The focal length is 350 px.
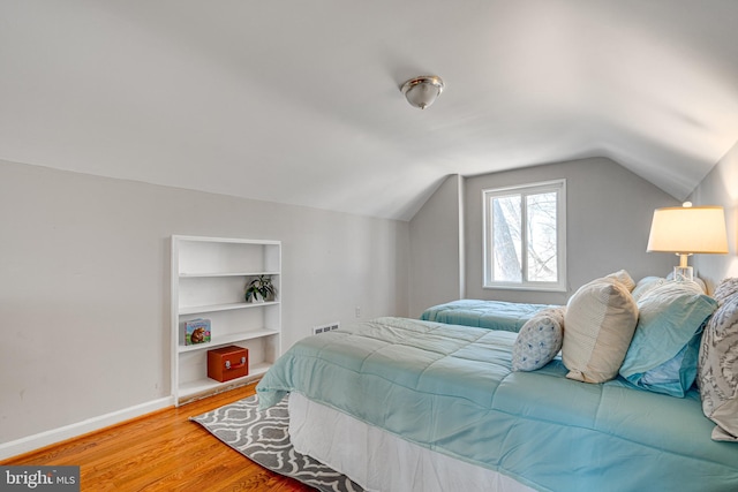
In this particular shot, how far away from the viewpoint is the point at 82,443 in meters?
2.26

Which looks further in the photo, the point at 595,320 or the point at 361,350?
the point at 361,350

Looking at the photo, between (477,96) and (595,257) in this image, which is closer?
(477,96)

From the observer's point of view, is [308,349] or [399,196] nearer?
[308,349]

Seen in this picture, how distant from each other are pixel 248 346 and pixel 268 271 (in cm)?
77

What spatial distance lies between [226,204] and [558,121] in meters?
2.95

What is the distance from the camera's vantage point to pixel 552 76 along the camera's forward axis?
2.01 m

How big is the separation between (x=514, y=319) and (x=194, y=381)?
284 centimetres

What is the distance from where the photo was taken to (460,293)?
184 inches

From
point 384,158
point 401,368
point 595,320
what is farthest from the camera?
point 384,158

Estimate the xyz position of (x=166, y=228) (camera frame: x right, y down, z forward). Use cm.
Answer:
(-165, -14, 282)

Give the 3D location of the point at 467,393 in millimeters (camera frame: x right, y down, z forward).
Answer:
(415, 622, 1457)

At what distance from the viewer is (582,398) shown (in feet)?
4.18

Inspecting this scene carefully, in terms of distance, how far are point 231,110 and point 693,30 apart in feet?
7.80

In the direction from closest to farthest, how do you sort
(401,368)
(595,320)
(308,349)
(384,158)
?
(595,320) → (401,368) → (308,349) → (384,158)

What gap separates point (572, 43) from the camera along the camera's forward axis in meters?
1.62

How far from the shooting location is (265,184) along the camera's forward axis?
131 inches

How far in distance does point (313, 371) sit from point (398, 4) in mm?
1893

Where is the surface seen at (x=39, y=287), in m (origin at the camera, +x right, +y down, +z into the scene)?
(-2.10, 0.27, 2.21)

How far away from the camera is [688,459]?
3.36 ft

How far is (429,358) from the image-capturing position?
1741 millimetres

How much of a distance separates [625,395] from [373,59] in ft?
6.34

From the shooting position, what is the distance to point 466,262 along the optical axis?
4.79 meters
